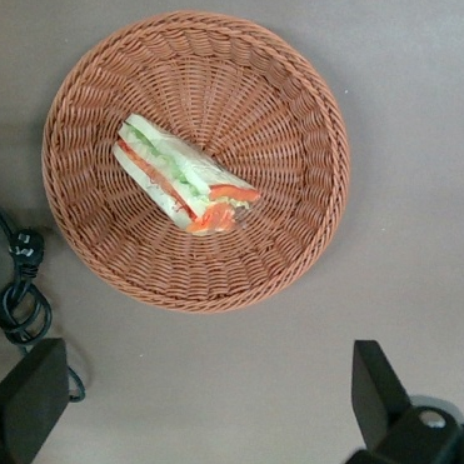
In the plane at right angles to the fingers, the tool must move to align with the basket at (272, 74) by 0.035 meters right and 0.112 meters up.
The forward distance from the fingertips along the approach axis to the basket is 0.324 meters.
